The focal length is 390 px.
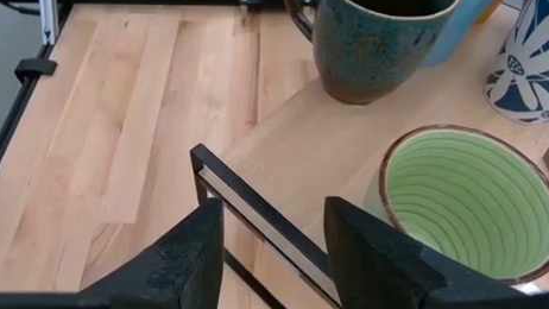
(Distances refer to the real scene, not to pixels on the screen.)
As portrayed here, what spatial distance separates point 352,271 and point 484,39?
1.393 ft

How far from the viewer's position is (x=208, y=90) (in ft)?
1.837

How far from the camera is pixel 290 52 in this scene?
614 mm

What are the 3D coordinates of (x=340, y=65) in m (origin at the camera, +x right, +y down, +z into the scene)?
(0.054, -0.073, 0.323)

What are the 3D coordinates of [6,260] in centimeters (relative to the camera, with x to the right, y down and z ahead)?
(-29.8, 11.9, 40.3)

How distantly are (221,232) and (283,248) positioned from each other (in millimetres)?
192

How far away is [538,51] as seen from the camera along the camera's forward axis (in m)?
0.308

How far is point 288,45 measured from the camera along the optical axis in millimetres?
622

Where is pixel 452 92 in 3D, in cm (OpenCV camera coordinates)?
(16.9, -6.0, 38.2)

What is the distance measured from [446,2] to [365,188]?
0.511ft

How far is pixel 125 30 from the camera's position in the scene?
0.619 metres

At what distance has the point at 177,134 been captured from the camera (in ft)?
1.685

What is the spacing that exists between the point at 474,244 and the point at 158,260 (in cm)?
22.4

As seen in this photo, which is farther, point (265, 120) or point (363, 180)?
point (265, 120)

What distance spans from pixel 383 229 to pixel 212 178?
220 mm

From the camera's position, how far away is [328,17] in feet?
0.985

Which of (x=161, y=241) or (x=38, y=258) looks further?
(x=38, y=258)

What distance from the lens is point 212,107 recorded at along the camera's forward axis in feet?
1.785

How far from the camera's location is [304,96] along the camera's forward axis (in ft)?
1.200

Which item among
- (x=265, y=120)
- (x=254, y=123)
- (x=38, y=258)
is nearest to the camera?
(x=265, y=120)

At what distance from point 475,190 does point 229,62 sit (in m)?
0.440

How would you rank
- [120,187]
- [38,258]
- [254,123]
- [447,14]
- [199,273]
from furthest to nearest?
[254,123] → [120,187] → [38,258] → [447,14] → [199,273]

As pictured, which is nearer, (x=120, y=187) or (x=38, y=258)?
(x=38, y=258)
